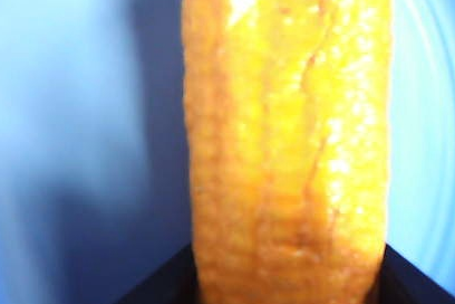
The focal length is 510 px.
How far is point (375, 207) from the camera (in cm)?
10.0
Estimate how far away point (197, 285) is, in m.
0.108
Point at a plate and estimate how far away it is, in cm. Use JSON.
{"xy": [45, 89], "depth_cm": 12.4}
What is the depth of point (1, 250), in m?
0.118
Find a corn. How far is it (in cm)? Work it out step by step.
Pixel: (284, 143)
Endpoints: (190, 148), (388, 148)
Span in pixels = 388 − 190 = 198 px
Physical span ≈ 4.0 cm
Depth = focal length × physical span / span in pixels = 510 × 4.0 / 198 = 10.3 cm
